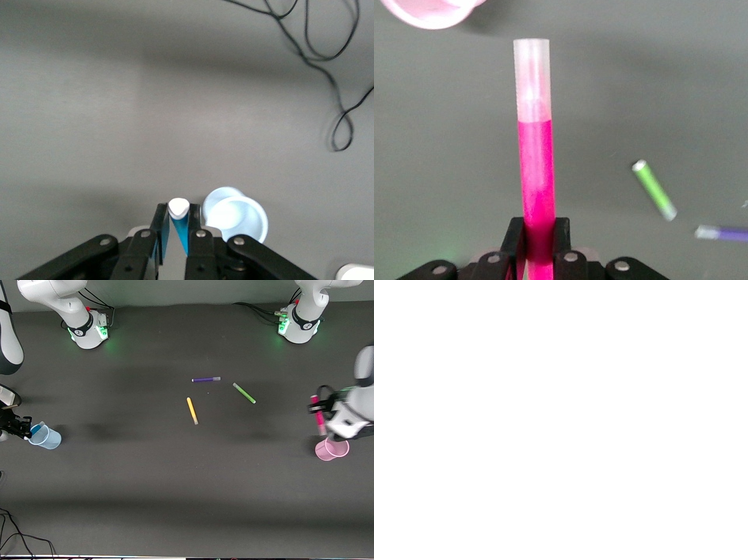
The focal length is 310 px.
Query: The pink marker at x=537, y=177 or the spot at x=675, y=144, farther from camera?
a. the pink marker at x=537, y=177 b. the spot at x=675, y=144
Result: b
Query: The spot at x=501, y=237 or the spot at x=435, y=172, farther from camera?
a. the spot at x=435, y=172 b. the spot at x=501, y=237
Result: b
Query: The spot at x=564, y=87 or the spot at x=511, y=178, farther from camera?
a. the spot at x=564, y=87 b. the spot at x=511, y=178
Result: b
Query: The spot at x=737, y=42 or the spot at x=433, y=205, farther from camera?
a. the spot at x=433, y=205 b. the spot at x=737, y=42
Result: a
